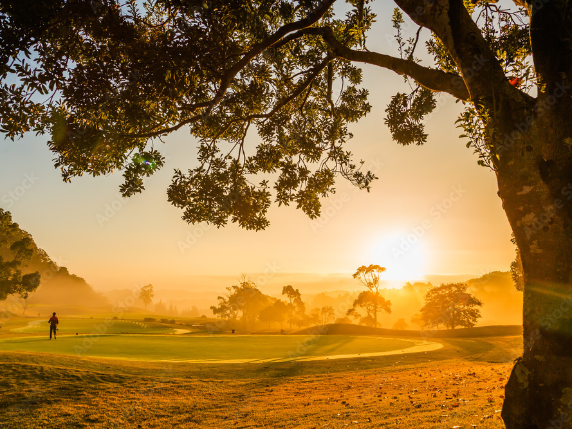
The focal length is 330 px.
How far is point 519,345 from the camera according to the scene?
95.7 feet

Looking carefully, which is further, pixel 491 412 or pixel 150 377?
pixel 150 377

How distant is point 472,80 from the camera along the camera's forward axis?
5.74m

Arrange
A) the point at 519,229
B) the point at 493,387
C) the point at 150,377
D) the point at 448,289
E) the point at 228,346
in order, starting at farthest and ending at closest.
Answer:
the point at 448,289 → the point at 228,346 → the point at 150,377 → the point at 493,387 → the point at 519,229

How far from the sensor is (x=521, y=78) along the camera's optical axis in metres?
5.89

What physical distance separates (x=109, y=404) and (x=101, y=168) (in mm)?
7614

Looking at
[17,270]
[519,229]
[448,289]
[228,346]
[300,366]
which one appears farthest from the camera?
[448,289]

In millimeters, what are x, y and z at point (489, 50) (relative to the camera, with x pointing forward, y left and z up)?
(5691, -3459, 2801)

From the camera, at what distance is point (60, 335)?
1284 inches

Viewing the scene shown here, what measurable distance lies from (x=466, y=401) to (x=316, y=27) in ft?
36.1

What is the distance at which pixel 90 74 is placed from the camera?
8.13 m

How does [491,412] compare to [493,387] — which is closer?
[491,412]

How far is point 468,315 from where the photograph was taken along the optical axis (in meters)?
75.1

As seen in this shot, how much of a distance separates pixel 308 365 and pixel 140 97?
15.7 m

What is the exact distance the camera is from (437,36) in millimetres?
6485

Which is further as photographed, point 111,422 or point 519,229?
point 111,422

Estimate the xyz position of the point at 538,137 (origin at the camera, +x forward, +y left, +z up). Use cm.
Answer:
(515, -387, 118)

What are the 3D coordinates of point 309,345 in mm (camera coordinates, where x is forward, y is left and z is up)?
(29020, -2009, -11669)

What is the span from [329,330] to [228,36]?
4489cm

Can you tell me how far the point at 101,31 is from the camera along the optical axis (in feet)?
27.4

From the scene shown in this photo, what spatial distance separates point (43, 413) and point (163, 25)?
11.9 meters

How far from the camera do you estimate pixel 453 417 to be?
7848 mm

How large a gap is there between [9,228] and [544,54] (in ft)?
189
